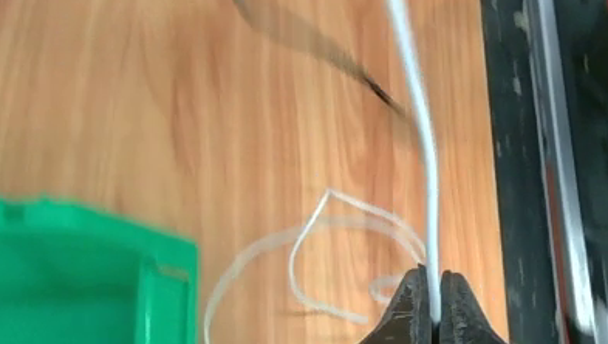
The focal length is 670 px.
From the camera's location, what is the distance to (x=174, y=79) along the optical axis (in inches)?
13.85

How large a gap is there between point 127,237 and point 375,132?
147 mm

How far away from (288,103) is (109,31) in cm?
9.2

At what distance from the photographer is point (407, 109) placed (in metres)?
0.362

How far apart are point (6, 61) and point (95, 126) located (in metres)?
0.050

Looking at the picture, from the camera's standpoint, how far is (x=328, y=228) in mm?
333

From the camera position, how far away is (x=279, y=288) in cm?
32.0

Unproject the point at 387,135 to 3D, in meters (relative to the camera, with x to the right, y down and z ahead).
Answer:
(0.045, -0.019, 0.355)

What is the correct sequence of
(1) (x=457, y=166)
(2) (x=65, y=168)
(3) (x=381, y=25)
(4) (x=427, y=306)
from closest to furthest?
1. (4) (x=427, y=306)
2. (2) (x=65, y=168)
3. (1) (x=457, y=166)
4. (3) (x=381, y=25)

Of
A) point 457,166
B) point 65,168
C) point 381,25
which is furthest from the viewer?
point 381,25

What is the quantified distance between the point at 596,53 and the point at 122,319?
11.07 inches

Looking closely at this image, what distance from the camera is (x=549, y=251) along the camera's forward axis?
35.7 cm

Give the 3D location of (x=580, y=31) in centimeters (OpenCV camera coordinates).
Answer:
(16.6, -8.6, 38.5)

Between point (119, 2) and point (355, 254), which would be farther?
point (119, 2)

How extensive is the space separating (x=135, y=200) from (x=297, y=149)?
7.9 cm

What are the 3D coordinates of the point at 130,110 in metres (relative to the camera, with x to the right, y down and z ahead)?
(-0.080, -0.029, 0.343)

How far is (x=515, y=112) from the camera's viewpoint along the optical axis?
0.392 metres

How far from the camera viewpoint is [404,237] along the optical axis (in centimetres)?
33.6

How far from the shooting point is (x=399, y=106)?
1.191 ft

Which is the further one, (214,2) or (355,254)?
(214,2)

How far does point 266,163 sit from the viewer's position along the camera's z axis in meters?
0.342

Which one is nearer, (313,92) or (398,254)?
(398,254)

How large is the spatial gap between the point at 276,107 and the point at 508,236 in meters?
0.143
